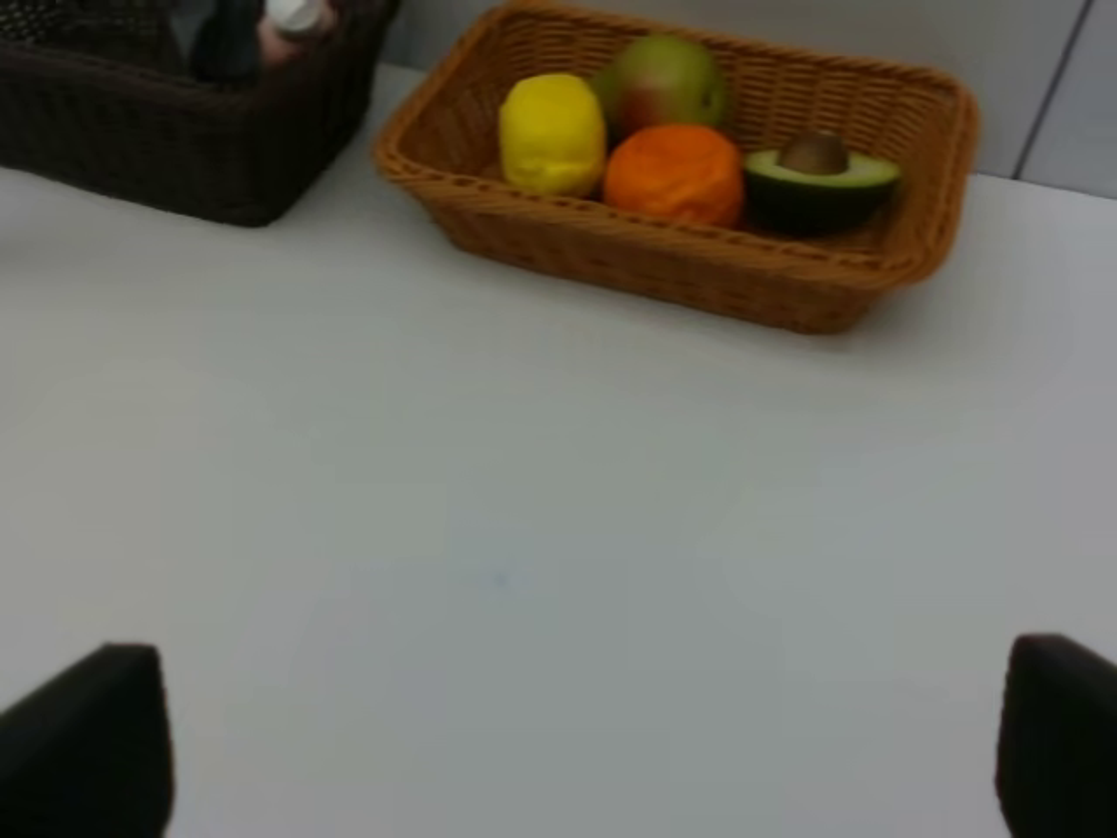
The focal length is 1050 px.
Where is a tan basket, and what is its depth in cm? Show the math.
Location: (698, 278)
Edge pixels: (394, 112), (959, 218)
Span in pixels = √((959 - 394)² + (218 - 112)²) = 575 px
True span ≈ 29.3 cm
Distance from the camera = focal length × true span / span in pixels = 1050 × 29.3 / 575 = 53.5 cm
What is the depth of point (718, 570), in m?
0.454
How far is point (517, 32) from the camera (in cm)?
64.6
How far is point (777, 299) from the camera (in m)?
0.529
